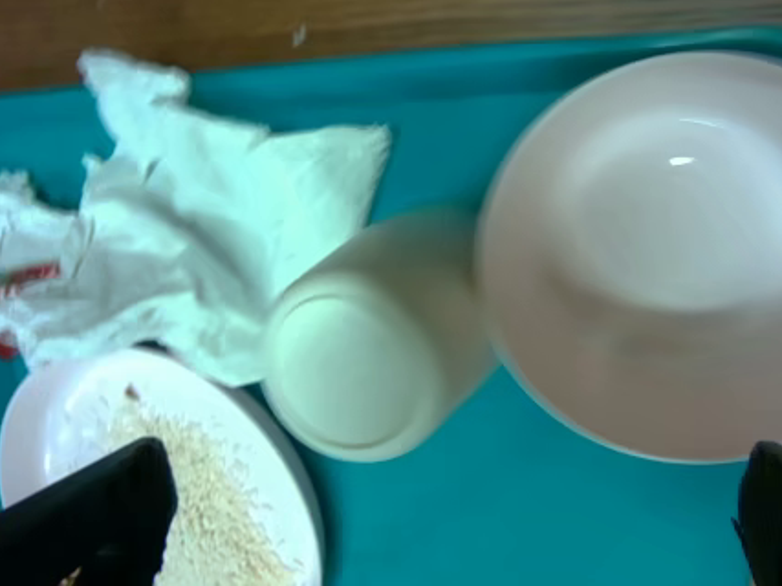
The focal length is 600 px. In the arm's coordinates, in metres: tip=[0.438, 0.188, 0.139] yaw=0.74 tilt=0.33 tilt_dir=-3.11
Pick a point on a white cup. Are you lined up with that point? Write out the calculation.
White cup: at (380, 358)
Where the gripper would land: (538, 294)
Offset right in the image ~ -0.035 m
Offset up in the image ~ -0.007 m
Image right, in the arm's axes = (cos(yaw), sin(yaw)) = (cos(0.74), sin(0.74)) = (0.738, 0.674)
Image up, in the arm's axes = (-sin(yaw), cos(yaw)) = (-0.674, 0.738)
Move = offset right * image right + offset up * image up = -0.035 * (0.738, 0.674) + (-0.007) * (-0.674, 0.738) = (-0.021, -0.029) m
Goal = tip + move = (0.438, 0.188) + (-0.021, -0.029) = (0.417, 0.159) m
Distance to move = sqrt((-0.021)**2 + (-0.029)**2) = 0.036 m
Lined up (within 0.02 m)? 0.036 >= 0.02, so no
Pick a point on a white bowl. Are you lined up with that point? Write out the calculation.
White bowl: at (709, 246)
Where the gripper would land: (538, 294)
Offset right in the image ~ 0.056 m
Offset up in the image ~ 0.012 m
Image right, in the arm's axes = (cos(yaw), sin(yaw)) = (cos(0.74), sin(0.74)) = (0.738, 0.674)
Image up, in the arm's axes = (-sin(yaw), cos(yaw)) = (-0.674, 0.738)
Move = offset right * image right + offset up * image up = 0.056 * (0.738, 0.674) + 0.012 * (-0.674, 0.738) = (0.033, 0.047) m
Goal = tip + move = (0.438, 0.188) + (0.033, 0.047) = (0.471, 0.235) m
Distance to move = sqrt(0.033**2 + 0.047**2) = 0.057 m
Lined up (within 0.02 m)? 0.057 >= 0.02, so no
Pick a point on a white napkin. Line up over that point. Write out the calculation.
White napkin: at (222, 202)
Where the gripper would land: (538, 294)
Offset right in the image ~ -0.134 m
Offset up in the image ~ 0.022 m
Image right, in the arm's axes = (cos(yaw), sin(yaw)) = (cos(0.74), sin(0.74)) = (0.738, 0.674)
Image up, in the arm's axes = (-sin(yaw), cos(yaw)) = (-0.674, 0.738)
Move = offset right * image right + offset up * image up = -0.134 * (0.738, 0.674) + 0.022 * (-0.674, 0.738) = (-0.114, -0.074) m
Goal = tip + move = (0.438, 0.188) + (-0.114, -0.074) = (0.324, 0.114) m
Distance to move = sqrt((-0.114)**2 + (-0.074)**2) = 0.136 m
Lined up to begin with (within 0.02 m)? 0.136 >= 0.02, so no
